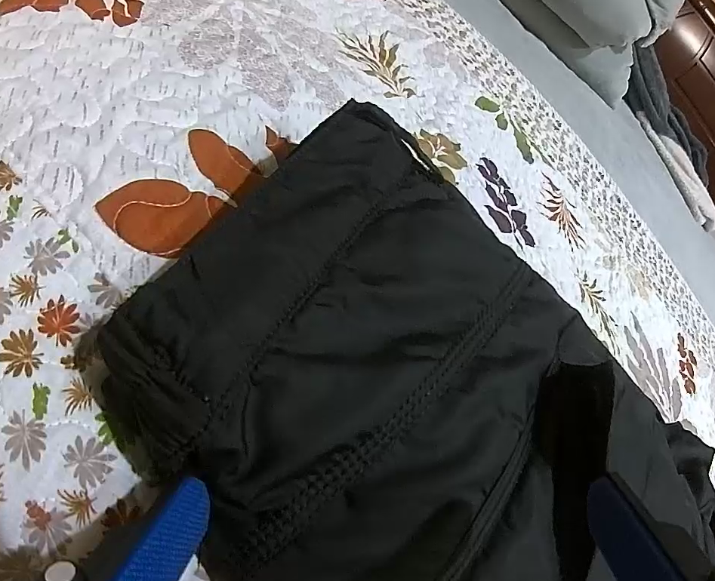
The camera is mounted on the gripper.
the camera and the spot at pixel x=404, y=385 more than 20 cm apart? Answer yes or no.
no
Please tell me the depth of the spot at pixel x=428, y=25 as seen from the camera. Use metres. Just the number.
0.480
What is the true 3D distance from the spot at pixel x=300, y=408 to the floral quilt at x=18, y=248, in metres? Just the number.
0.098
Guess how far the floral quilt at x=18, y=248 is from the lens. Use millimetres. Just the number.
112
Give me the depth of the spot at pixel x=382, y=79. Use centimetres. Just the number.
32.4
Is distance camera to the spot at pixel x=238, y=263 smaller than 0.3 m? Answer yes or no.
yes
